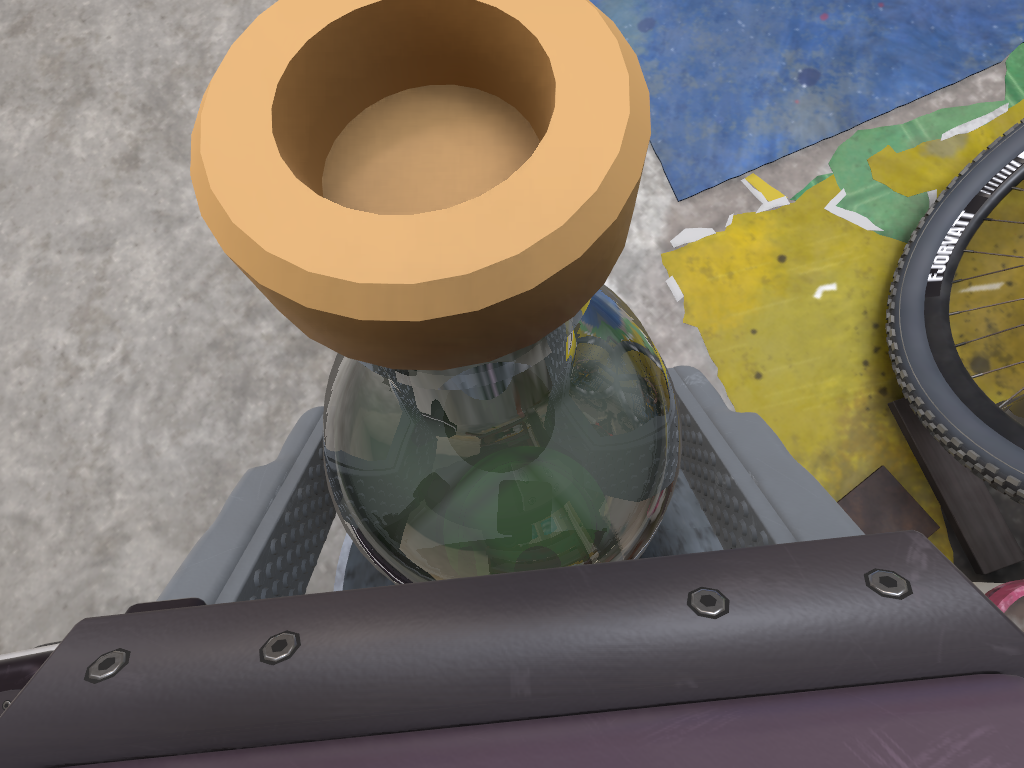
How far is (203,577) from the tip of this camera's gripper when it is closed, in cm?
8.5

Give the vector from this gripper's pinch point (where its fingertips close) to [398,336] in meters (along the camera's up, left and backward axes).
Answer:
(0.013, 0.007, 0.117)

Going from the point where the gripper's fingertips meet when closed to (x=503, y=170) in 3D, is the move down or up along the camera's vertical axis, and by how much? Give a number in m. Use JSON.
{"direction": "up", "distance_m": 0.030}

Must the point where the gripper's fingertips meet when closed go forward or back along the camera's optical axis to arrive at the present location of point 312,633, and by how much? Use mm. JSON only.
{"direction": "back", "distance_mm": 94}

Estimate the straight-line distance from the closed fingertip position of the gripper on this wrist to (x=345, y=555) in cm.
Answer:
31.2

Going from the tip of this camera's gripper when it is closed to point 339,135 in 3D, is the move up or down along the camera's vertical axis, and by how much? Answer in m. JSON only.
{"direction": "up", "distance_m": 0.035}

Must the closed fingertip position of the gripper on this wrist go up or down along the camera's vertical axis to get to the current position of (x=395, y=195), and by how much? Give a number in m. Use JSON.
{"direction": "up", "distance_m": 0.028}

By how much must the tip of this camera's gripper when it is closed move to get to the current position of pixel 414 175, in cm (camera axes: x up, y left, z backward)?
(3.0, 0.7, 10.7)

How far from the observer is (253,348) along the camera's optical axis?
0.860 meters

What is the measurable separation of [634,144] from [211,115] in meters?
0.035

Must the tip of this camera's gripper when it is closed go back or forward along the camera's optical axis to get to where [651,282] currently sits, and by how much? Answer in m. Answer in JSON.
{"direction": "forward", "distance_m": 0.692}

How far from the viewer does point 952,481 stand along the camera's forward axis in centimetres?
75.3

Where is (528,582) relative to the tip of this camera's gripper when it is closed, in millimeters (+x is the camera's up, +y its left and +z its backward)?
(-16, -5, 90)

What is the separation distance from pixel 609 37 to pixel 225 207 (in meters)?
0.035

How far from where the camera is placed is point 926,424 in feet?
2.287

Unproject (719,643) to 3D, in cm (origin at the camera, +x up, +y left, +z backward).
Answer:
(-2.8, -2.2, -6.2)

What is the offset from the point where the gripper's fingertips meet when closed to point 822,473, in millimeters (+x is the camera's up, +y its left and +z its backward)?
(-110, -417, -613)

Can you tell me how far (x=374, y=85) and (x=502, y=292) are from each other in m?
0.031

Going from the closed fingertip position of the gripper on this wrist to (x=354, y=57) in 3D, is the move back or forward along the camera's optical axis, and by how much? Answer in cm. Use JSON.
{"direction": "back", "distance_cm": 10.8}

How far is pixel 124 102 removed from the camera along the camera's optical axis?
0.978m
